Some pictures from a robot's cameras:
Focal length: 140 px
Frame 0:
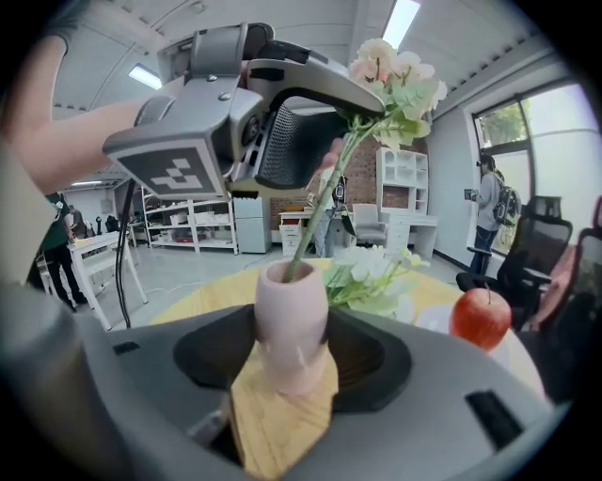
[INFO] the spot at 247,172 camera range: 0.1 metres
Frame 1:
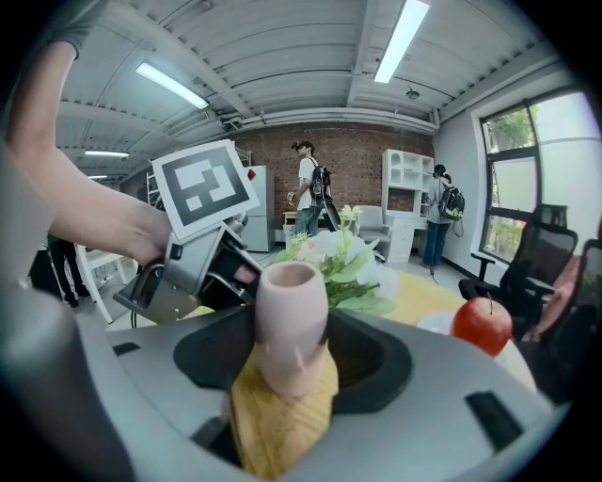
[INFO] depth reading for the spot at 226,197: 0.1 metres
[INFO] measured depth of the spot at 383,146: 2.2 metres
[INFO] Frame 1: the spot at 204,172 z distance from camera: 0.1 metres
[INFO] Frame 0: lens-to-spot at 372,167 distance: 2.3 metres
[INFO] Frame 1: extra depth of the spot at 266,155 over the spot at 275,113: 0.6 metres
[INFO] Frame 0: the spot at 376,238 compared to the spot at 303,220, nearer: the spot at 376,238
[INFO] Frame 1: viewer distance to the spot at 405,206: 2.3 metres
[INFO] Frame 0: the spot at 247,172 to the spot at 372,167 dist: 3.0 metres
